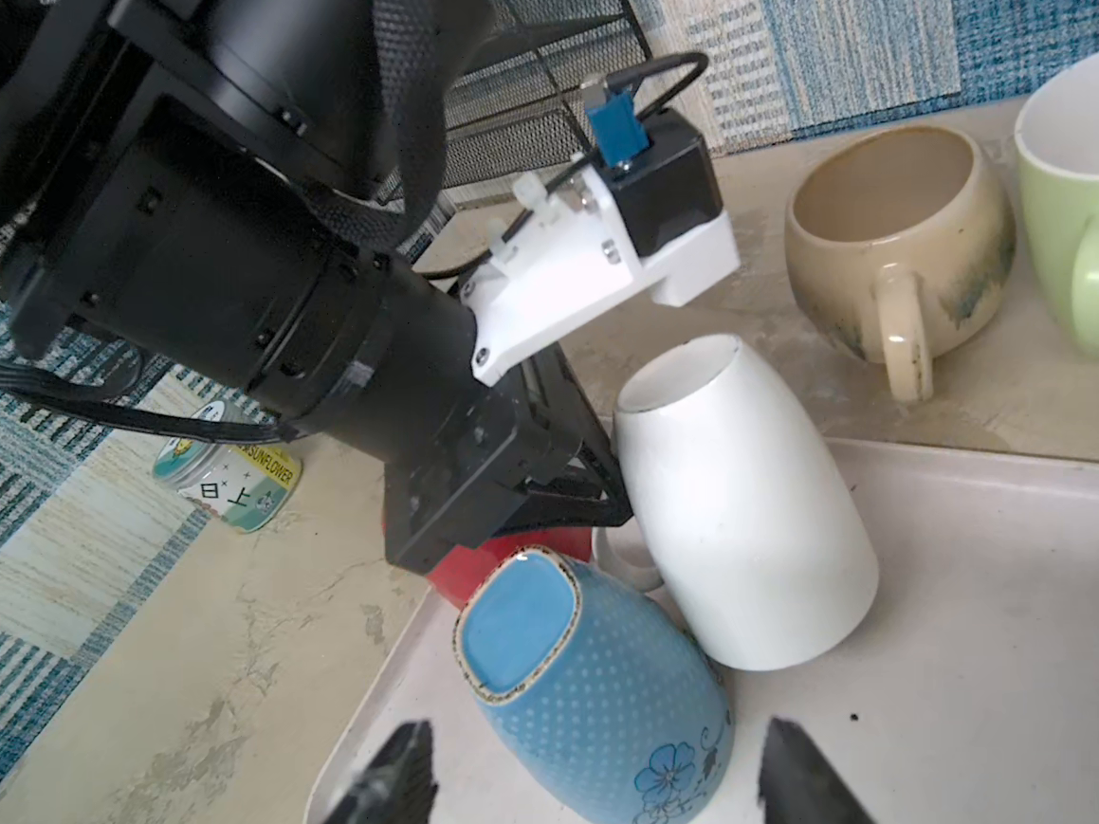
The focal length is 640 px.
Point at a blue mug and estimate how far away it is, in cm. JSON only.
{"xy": [585, 688], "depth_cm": 21.4}
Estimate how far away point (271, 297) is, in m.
0.17
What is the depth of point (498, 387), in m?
0.21
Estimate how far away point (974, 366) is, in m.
0.32
